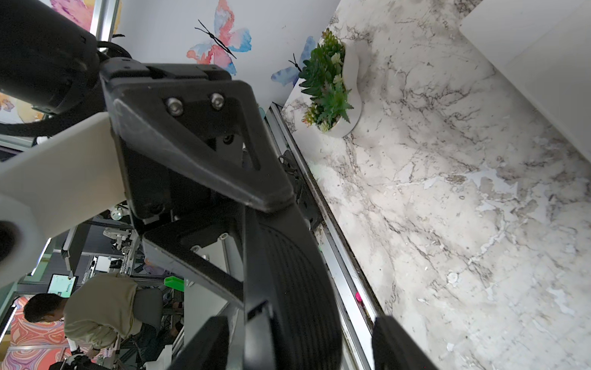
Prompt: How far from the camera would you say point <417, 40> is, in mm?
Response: I'd say 353 mm.

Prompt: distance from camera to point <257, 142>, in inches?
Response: Somewhere near 4 in.

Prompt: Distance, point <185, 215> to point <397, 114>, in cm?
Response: About 30 cm, straight-line.

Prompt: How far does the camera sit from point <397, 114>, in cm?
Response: It's 35 cm away.

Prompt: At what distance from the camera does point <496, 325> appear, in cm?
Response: I'd say 21 cm.

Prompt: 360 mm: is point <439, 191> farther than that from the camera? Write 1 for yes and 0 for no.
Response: 0

